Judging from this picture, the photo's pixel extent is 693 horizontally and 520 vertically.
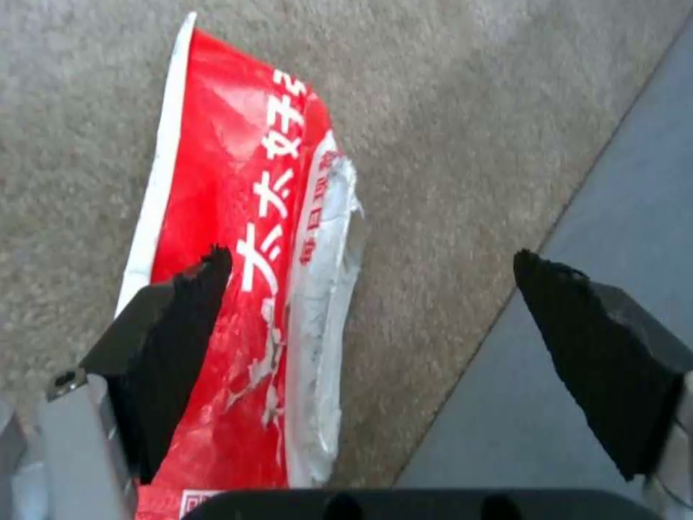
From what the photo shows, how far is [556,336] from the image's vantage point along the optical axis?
0.105 meters

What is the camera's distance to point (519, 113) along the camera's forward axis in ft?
0.912

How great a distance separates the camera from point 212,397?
0.446 feet

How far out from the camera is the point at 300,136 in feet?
0.524

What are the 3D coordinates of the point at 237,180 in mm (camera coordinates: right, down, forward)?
(-48, -27, 151)

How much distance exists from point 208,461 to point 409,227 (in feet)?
0.457

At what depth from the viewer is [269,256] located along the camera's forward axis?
5.91 inches

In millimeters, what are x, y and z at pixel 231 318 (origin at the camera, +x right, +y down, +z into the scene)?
(-48, 17, 143)

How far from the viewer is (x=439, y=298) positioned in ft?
0.707

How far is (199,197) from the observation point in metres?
0.144

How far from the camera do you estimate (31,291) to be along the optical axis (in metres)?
0.123

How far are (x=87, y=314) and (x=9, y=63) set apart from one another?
0.075 meters

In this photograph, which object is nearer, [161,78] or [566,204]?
[161,78]

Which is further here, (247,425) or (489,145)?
(489,145)

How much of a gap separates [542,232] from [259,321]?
0.744ft

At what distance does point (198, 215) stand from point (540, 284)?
128mm

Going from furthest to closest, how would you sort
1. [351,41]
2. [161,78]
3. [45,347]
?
[351,41]
[161,78]
[45,347]

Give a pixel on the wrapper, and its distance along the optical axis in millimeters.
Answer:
[239,217], 150 millimeters
